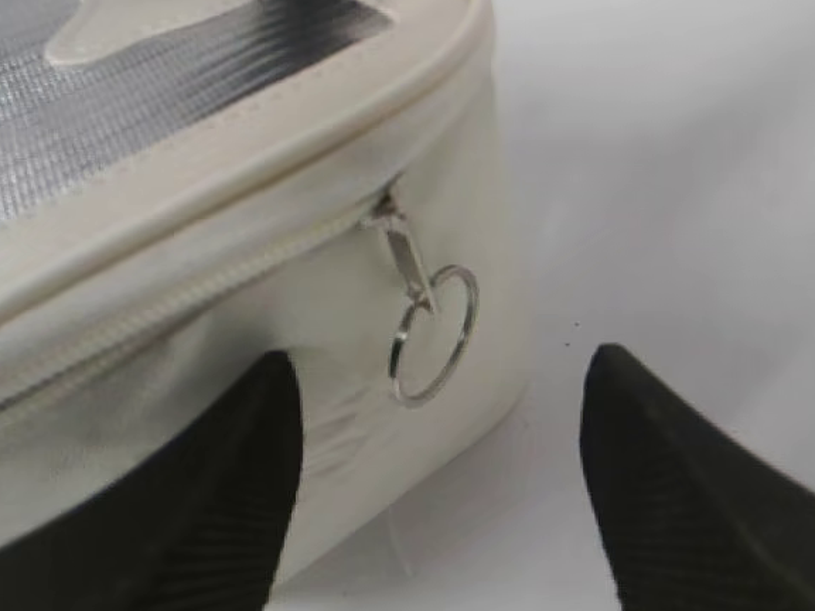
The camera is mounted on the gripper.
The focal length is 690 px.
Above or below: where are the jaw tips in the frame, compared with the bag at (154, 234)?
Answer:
Below.
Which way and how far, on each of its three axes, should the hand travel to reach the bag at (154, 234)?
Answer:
36 mm to the left; 40 mm up; 18 mm back.
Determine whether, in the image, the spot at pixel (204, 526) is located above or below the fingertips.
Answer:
Below.
